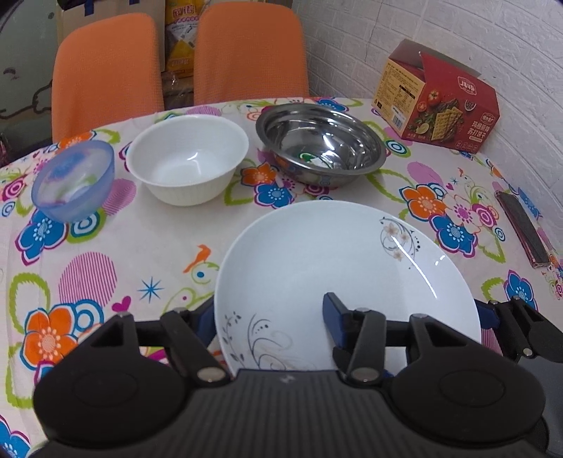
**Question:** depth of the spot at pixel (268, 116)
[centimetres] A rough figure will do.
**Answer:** 27cm

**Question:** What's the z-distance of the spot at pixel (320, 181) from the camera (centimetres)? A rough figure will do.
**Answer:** 26cm

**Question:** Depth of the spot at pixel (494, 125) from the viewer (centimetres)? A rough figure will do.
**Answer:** 40cm

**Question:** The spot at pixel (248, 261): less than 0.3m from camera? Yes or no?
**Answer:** yes

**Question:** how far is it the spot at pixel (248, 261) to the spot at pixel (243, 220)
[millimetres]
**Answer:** 87mm

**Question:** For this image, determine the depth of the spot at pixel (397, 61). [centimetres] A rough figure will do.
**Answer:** 37cm

